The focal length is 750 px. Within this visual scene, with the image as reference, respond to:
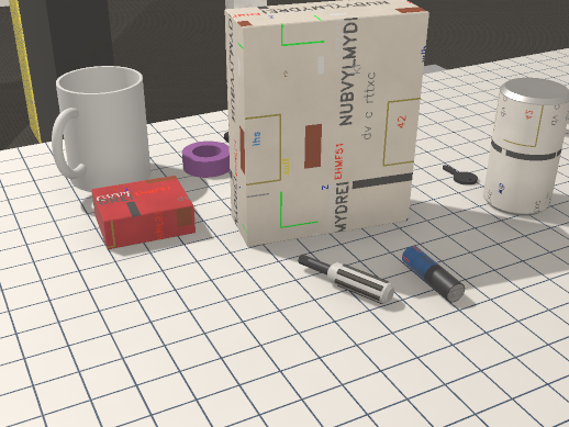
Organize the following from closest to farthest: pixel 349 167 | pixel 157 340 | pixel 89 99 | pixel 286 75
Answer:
pixel 157 340, pixel 286 75, pixel 349 167, pixel 89 99

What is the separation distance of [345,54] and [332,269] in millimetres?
180

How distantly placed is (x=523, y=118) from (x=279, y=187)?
0.770ft

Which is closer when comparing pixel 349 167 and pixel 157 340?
pixel 157 340

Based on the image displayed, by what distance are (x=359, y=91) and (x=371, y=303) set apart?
0.182 m

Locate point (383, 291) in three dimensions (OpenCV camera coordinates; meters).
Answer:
(0.080, 0.062, 0.602)

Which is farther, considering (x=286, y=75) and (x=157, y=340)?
(x=286, y=75)

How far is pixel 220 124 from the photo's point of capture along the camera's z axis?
3.088 ft

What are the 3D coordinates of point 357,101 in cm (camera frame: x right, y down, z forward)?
(6.3, -9.7, 65.2)

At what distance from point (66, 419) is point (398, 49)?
15.52 inches

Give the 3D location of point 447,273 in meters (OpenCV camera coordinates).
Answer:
(0.135, 0.050, 0.620)

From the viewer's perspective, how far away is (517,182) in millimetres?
724

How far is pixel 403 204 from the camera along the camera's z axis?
721mm

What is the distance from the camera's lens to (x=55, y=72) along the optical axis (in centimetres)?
220.2

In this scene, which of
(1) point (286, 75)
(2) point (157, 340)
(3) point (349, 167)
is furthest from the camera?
(3) point (349, 167)

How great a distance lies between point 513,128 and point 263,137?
0.241 meters

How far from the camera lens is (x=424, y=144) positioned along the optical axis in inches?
35.13

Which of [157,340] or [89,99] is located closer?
[157,340]

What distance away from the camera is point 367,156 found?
682mm

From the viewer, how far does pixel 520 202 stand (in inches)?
28.84

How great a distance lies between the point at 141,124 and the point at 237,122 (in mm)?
162

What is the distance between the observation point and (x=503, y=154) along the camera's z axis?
28.40 inches

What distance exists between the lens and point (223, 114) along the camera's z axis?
0.970 metres
